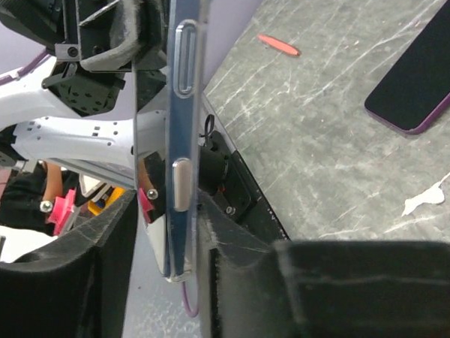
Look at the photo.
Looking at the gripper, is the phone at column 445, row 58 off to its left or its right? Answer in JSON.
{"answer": "right"}
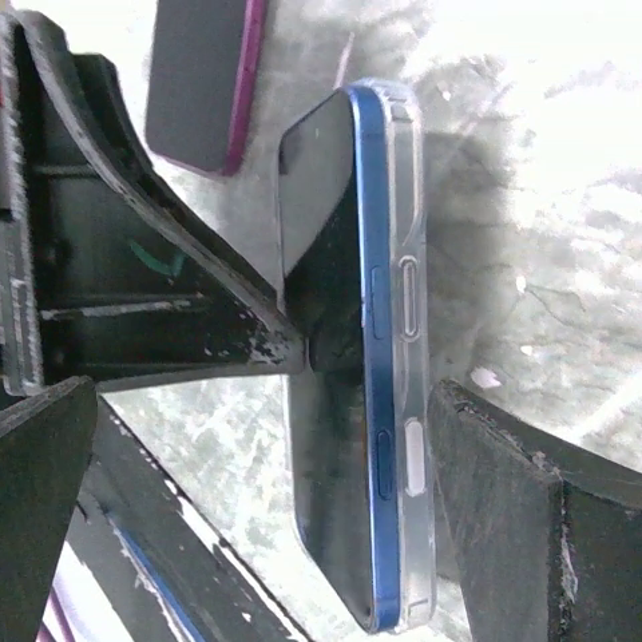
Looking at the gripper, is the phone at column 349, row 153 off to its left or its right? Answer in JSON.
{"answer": "right"}
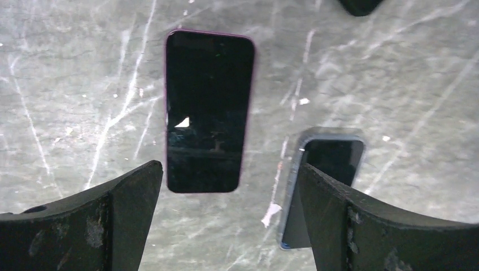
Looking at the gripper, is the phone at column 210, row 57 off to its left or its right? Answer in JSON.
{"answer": "left"}
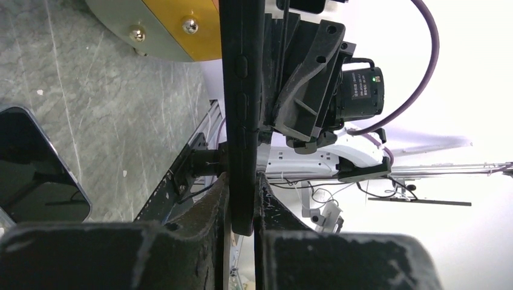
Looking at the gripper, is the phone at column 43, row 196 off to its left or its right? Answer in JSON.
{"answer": "left"}
